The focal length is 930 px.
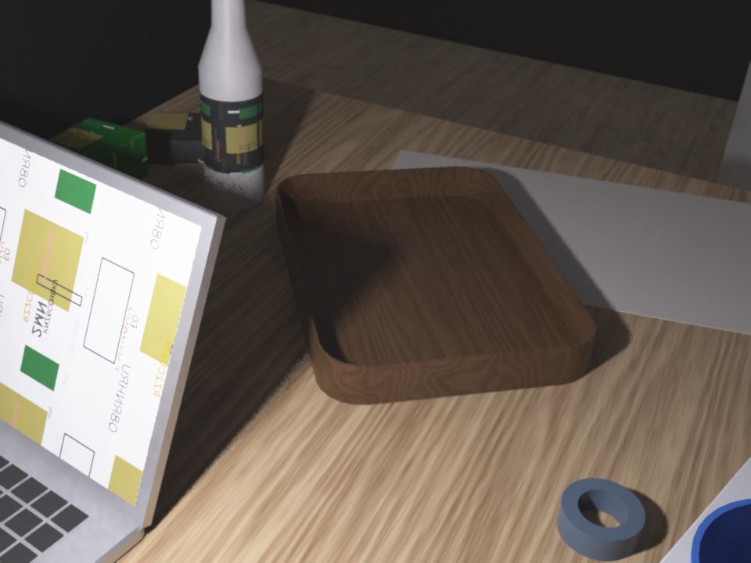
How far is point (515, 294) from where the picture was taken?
2.675 ft

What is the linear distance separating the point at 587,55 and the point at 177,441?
12.047 feet

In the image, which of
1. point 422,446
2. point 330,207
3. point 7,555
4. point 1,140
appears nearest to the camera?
point 7,555

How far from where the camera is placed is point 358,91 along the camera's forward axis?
368.1cm

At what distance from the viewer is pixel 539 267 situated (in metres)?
0.829

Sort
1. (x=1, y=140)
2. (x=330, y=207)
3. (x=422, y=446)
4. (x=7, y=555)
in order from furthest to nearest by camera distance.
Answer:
(x=330, y=207) → (x=422, y=446) → (x=1, y=140) → (x=7, y=555)

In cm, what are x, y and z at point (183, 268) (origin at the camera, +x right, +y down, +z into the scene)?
(-11.1, -0.7, 53.4)

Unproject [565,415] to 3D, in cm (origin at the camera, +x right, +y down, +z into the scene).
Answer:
(14.1, 10.0, 69.0)

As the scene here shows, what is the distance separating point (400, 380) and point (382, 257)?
0.199 meters

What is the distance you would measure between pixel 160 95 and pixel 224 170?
11.52 inches

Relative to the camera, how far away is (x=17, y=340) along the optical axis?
611mm

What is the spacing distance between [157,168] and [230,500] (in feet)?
1.599

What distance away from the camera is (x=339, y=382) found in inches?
26.72

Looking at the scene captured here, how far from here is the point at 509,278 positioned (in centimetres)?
83.6

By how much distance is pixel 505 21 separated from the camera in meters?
4.082

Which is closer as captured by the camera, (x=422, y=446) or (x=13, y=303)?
(x=13, y=303)

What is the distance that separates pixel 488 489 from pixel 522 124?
118.19 inches

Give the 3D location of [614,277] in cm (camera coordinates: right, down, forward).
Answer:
(22.0, -0.4, 85.4)

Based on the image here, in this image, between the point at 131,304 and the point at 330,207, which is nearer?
the point at 131,304

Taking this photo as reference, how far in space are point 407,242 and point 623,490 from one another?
1.159ft

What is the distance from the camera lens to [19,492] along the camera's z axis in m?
0.582

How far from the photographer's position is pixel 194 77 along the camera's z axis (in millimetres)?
1194
